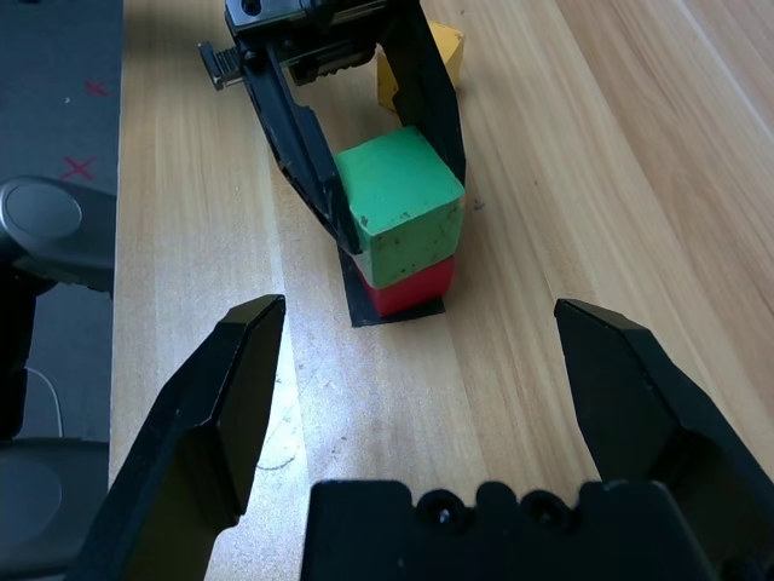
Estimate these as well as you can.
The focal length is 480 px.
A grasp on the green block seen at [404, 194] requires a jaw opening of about 1.6 inches.
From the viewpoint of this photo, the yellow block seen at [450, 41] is 10.8 inches away.
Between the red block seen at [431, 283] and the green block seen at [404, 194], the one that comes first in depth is the green block.
